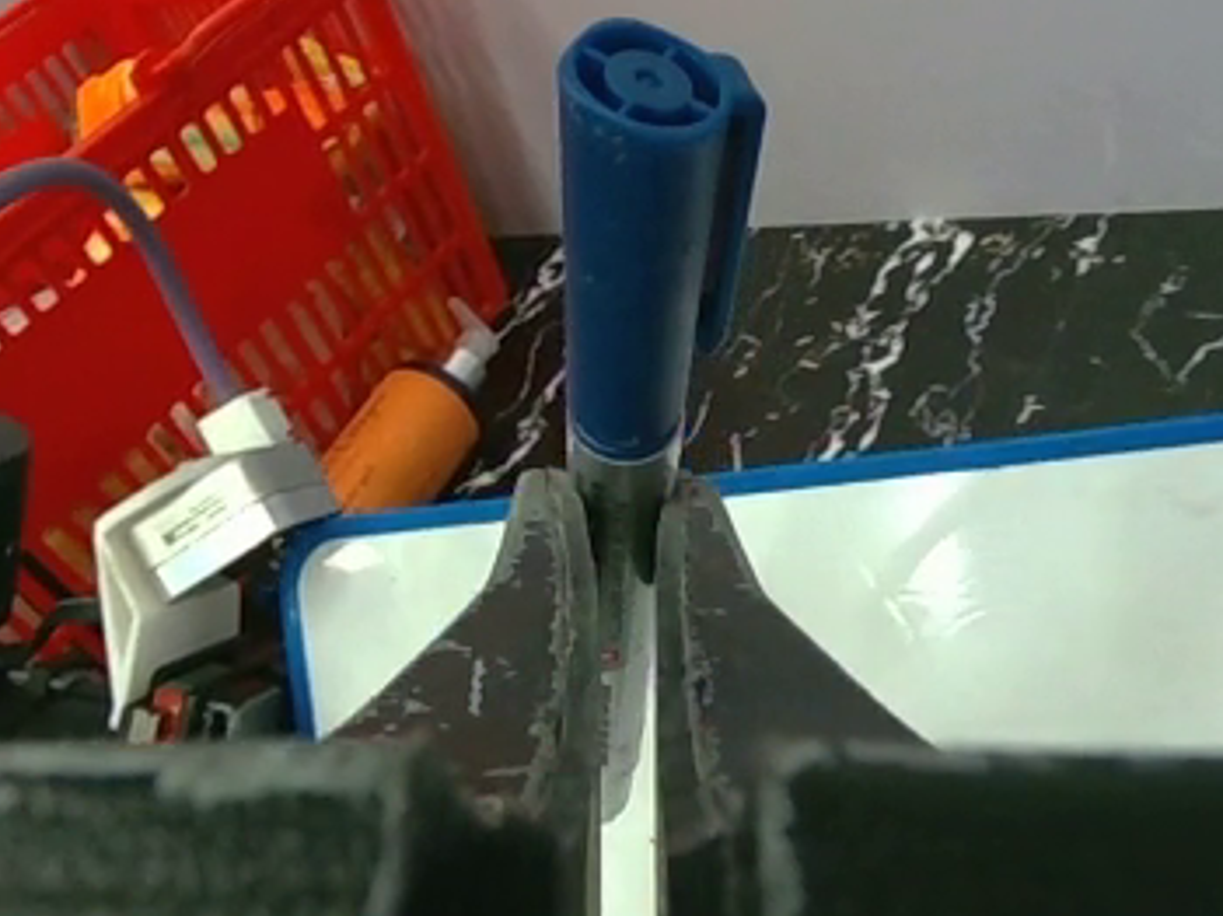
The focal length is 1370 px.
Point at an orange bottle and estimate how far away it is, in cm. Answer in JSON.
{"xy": [414, 428], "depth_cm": 65.9}
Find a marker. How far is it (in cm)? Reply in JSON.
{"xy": [662, 117], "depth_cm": 10.1}
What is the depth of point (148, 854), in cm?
3.3
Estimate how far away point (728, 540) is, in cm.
12.3
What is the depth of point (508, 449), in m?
0.693
